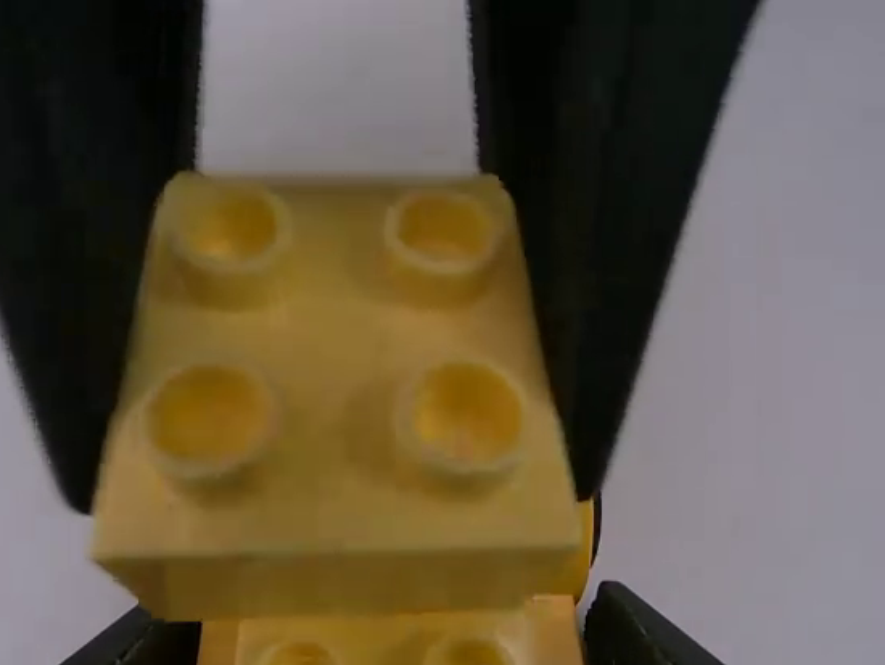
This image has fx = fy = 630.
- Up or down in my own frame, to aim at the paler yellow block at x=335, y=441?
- Up.
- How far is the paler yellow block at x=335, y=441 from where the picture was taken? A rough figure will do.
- 5 centimeters.
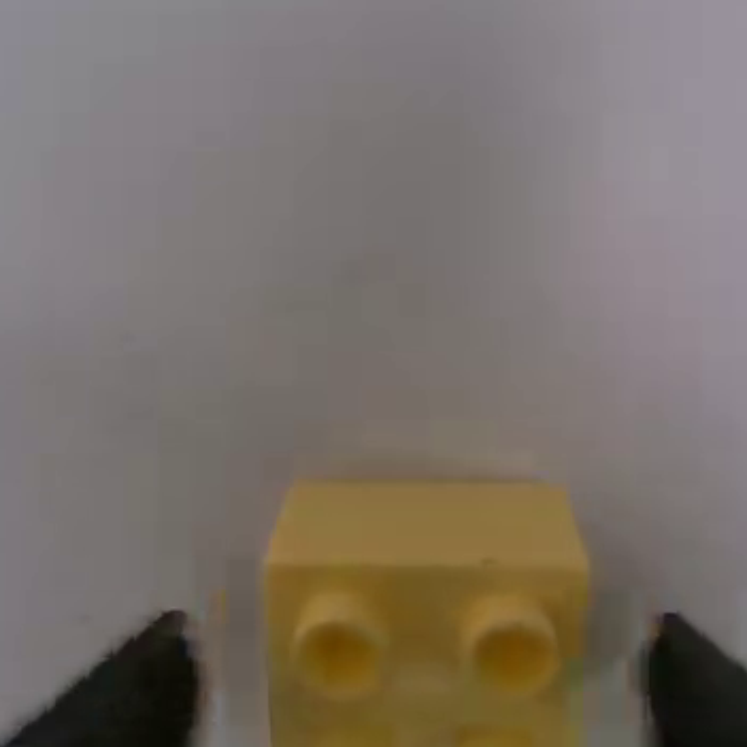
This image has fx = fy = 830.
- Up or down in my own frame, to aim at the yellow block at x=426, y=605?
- Up.
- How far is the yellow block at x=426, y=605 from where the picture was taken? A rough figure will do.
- 8 centimeters.
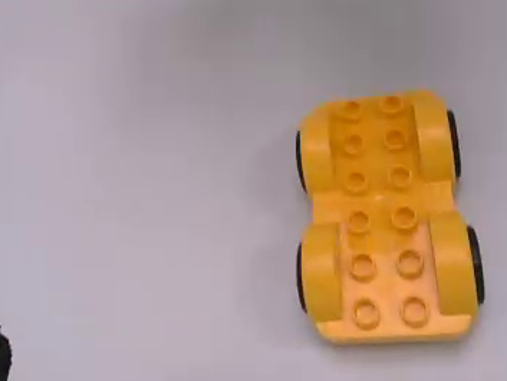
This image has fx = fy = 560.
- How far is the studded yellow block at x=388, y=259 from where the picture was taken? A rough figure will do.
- 19 centimeters.
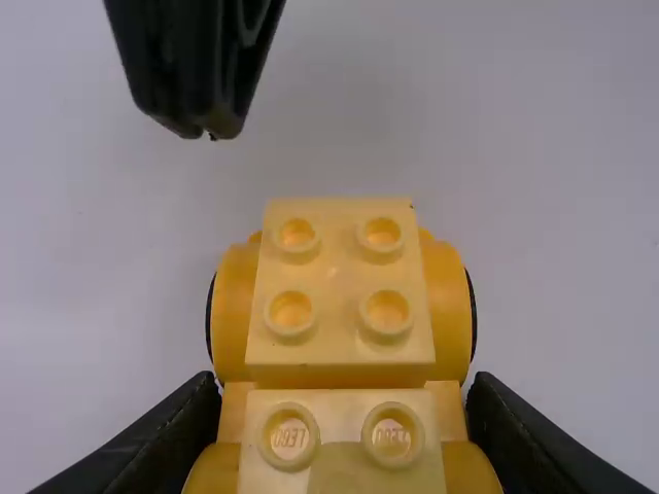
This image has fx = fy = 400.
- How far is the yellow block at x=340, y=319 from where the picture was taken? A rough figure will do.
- 7 centimeters.
